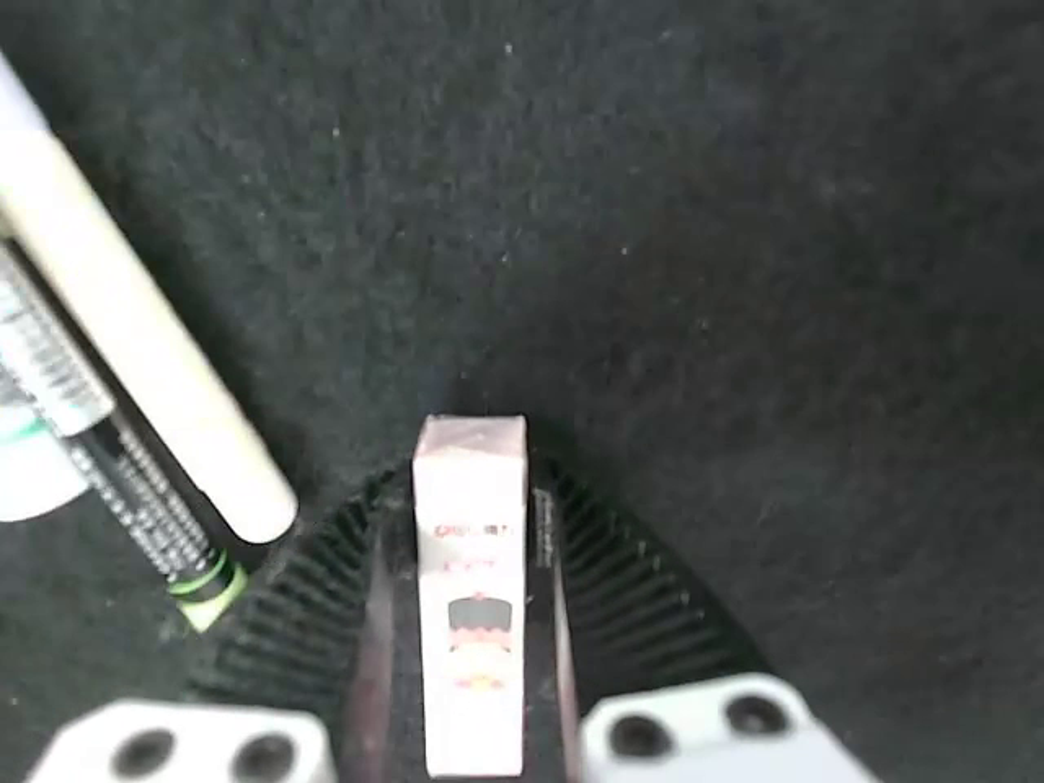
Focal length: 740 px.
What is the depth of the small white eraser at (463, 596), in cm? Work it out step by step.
True size ~ 1.7 cm
Opposite edges: (420, 596), (524, 596)
Size in pixels = 524 - 420 = 104 px
Depth = focal length * true size / size in pixels = 740 * 1.7 / 104 = 12.1 cm
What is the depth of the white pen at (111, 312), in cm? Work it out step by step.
True size ~ 1.3 cm
Opposite edges: (85, 331), (154, 284)
Size in pixels = sqrt((154 - 85)**2 + (331 - 284)**2) = 83 px
Depth = focal length * true size / size in pixels = 740 * 1.3 / 83 = 11.6 cm
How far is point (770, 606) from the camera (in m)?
0.139
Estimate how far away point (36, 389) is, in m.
0.113
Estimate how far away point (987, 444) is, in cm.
11.9
